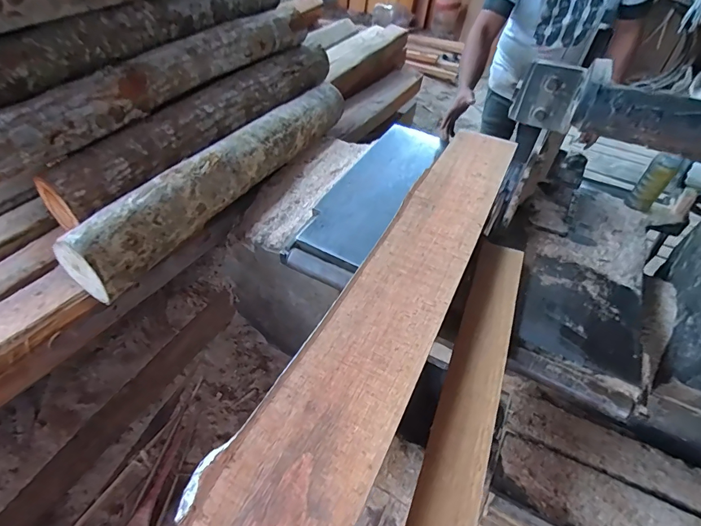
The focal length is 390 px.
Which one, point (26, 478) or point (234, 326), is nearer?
point (26, 478)

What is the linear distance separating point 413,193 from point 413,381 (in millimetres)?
477

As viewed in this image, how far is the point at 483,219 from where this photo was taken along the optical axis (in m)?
0.868

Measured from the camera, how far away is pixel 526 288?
0.856 m

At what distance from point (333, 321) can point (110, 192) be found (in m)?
0.678

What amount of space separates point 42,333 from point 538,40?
1.709m

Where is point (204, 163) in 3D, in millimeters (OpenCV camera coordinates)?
(-387, -261, 1007)

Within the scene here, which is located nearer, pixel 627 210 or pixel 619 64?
pixel 627 210

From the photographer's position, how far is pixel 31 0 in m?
0.767

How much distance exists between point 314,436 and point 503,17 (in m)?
1.371

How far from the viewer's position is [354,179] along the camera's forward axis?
1.094 m

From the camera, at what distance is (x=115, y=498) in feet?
3.703

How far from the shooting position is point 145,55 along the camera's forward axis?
1.047 metres

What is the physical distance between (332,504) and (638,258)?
2.873 feet

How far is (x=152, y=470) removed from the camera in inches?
46.95

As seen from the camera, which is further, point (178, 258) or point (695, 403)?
point (178, 258)

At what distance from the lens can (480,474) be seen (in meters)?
0.595

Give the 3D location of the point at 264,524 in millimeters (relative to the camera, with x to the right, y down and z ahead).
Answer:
(-106, 322, 463)

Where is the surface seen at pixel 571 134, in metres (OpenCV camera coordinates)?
(0.943, -0.548, 1.707)

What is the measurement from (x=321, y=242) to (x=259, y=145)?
0.427 m

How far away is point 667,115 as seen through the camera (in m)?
0.481

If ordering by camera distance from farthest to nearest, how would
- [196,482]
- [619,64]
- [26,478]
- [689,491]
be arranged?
[619,64]
[26,478]
[689,491]
[196,482]

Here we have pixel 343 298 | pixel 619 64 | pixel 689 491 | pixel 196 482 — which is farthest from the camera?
pixel 619 64
